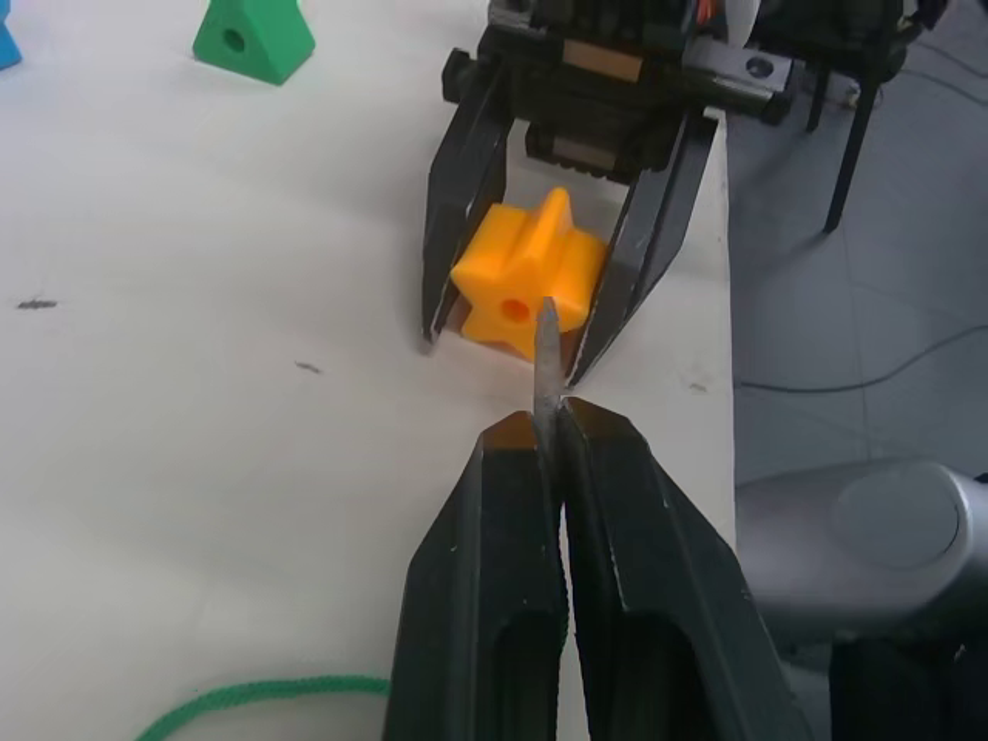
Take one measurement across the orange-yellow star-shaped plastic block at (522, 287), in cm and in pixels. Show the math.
Physical size ≈ 3.8 cm
Opposite edges: (488, 344), (570, 211)
Apparent size = sqrt((570 - 488)^2 + (344 - 211)^2) = 156 px
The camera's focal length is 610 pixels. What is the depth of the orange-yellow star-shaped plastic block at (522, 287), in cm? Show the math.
Distance from the camera = focal length * physical size / apparent size = 610 * 3.8 / 156 = 14.9 cm
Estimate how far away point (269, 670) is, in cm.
10.4
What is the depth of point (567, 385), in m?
0.144
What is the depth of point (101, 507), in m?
0.115
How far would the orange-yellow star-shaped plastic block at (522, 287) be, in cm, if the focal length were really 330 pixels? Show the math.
Distance from the camera = focal length * physical size / apparent size = 330 * 3.8 / 156 = 8.0 cm
